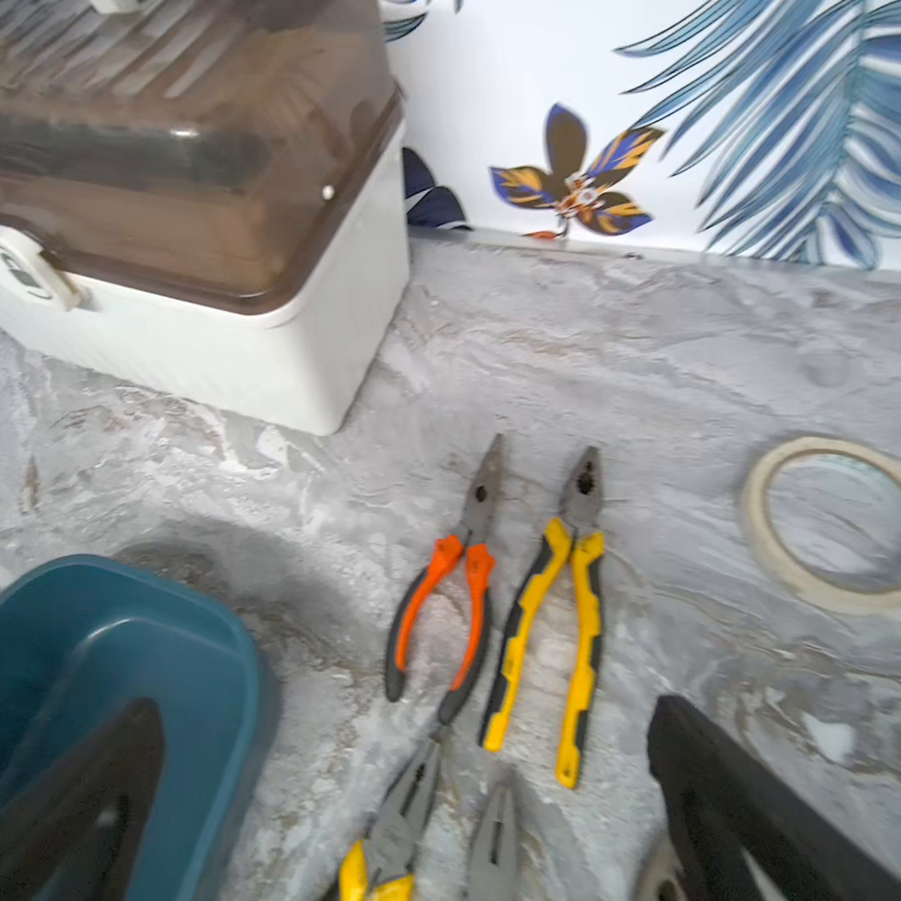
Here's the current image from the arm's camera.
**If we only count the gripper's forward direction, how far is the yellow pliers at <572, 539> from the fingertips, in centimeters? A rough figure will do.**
18

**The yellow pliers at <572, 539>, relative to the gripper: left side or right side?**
right

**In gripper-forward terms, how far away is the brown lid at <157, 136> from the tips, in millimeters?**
168

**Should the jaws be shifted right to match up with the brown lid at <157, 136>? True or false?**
false

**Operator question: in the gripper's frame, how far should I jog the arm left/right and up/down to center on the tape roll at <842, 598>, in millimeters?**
right 227 and down 101

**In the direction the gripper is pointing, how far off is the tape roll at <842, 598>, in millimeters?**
144

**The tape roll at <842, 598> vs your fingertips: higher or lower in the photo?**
higher

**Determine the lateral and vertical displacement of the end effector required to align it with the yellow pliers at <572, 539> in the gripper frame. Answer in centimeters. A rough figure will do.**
right 9 and down 10

